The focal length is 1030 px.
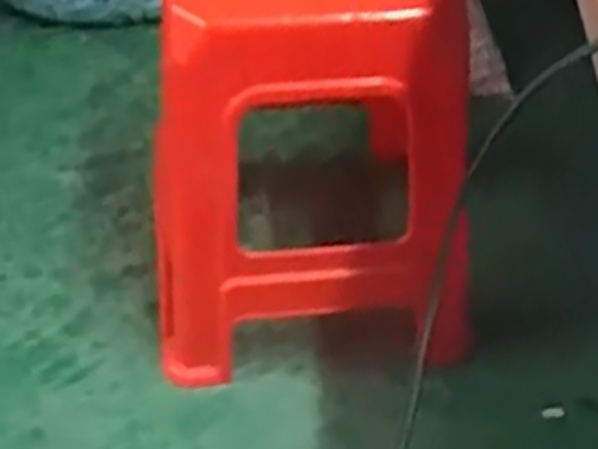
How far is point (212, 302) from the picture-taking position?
118.5 cm

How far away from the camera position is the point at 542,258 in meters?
1.233

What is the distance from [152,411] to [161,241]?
0.737 ft

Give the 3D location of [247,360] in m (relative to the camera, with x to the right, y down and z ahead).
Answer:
(-0.062, 0.164, 1.242)

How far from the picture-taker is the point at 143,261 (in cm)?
139.1

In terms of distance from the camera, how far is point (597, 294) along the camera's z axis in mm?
1225

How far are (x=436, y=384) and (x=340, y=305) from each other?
144 millimetres

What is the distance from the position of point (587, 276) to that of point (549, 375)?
0.423 feet

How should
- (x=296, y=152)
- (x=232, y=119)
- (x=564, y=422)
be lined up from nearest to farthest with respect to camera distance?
(x=232, y=119), (x=564, y=422), (x=296, y=152)

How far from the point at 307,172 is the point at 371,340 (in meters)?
0.299

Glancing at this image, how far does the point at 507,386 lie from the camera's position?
1.199 metres

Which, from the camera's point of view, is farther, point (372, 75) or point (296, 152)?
point (296, 152)

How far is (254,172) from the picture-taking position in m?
1.426

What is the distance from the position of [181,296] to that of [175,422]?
0.149 metres

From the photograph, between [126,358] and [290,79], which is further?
[126,358]

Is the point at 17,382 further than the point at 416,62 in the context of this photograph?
Yes

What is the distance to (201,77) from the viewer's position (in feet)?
2.938

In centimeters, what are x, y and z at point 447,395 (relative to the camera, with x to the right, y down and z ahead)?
(16.9, 19.5, 116.0)

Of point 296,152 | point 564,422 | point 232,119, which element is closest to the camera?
point 232,119

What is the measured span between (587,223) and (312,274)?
1.104 feet

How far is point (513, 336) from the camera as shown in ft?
4.104

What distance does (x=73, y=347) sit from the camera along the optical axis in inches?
51.04

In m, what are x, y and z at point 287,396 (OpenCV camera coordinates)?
(-0.014, 0.204, 1.216)
